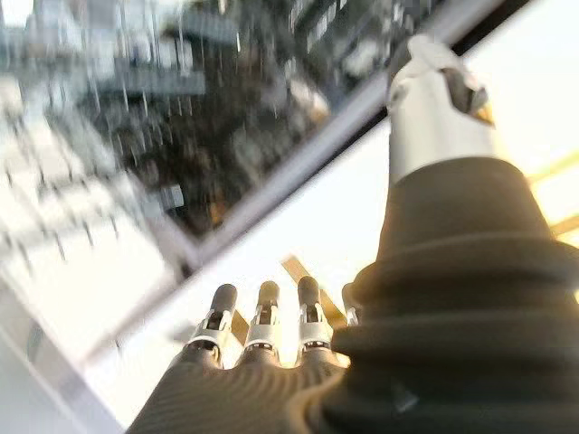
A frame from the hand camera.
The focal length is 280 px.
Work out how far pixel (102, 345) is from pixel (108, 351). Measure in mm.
Around 18 millimetres
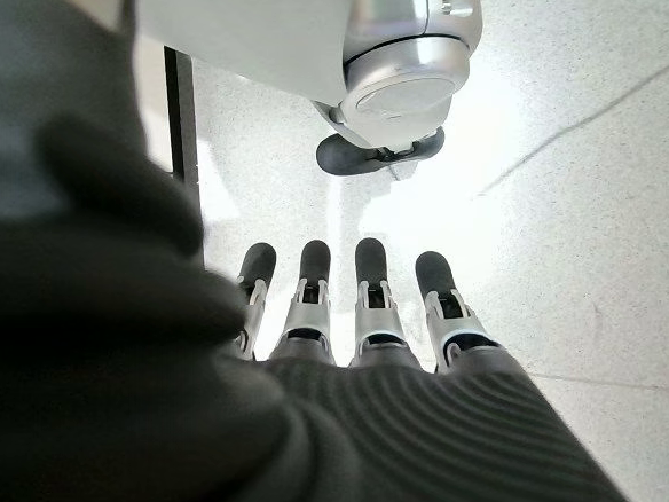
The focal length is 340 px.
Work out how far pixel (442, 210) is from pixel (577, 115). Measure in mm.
Around 199 millimetres
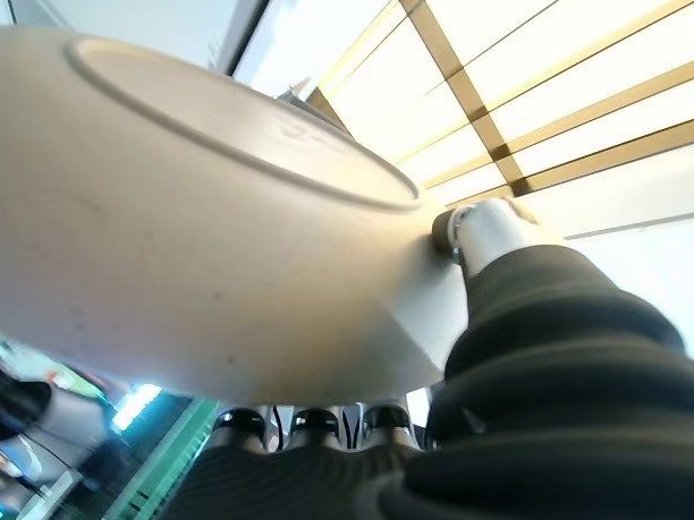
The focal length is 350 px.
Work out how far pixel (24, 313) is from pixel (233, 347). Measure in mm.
Around 41 millimetres
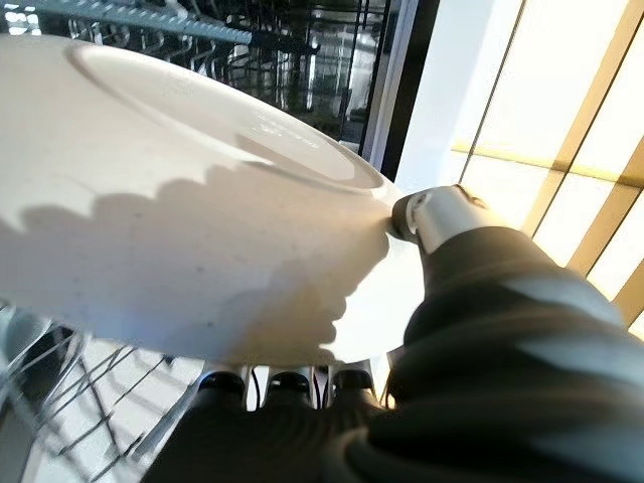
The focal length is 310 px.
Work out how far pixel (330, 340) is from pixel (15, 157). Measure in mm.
Around 91 millimetres
